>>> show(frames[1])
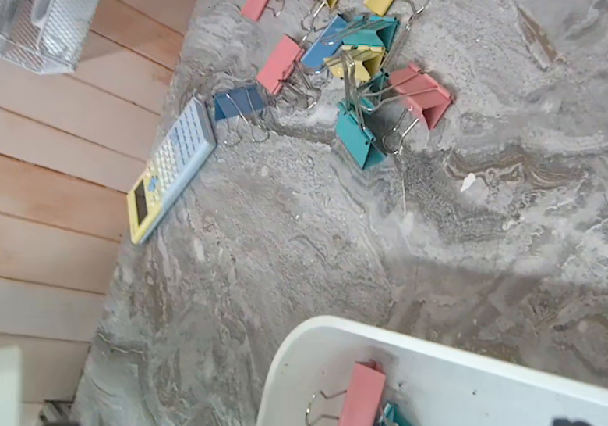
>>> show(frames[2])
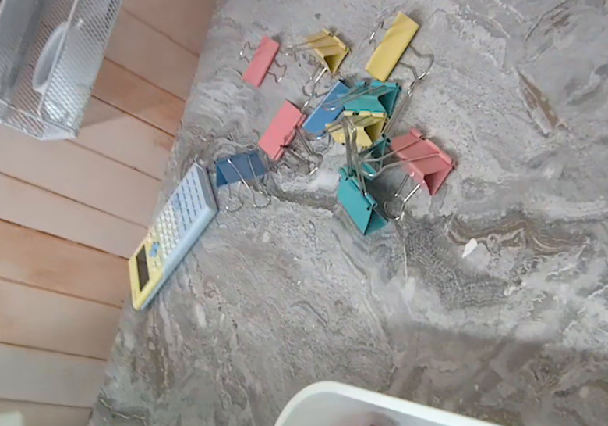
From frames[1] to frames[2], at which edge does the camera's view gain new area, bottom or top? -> top
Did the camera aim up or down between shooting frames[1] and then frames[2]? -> up
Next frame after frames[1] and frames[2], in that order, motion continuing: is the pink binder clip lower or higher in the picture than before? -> lower
